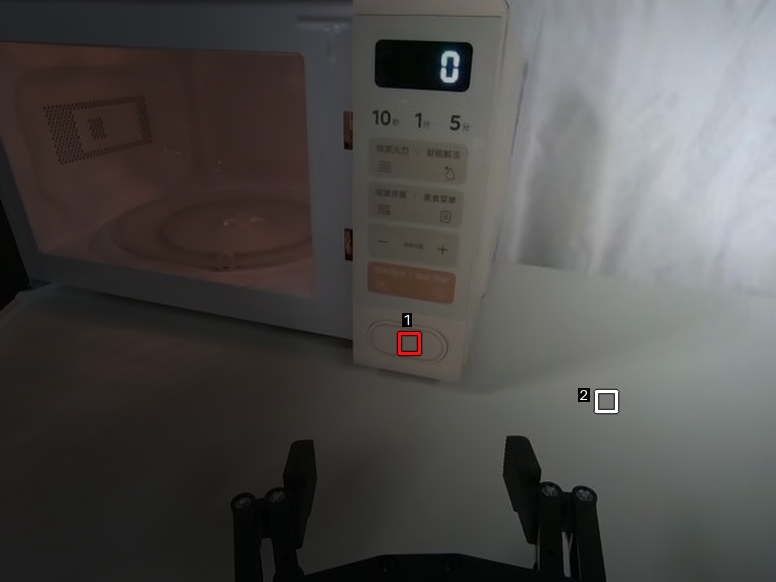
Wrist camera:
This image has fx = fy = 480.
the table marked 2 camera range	13.9 in
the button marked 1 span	2.3 in
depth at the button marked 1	13.4 in
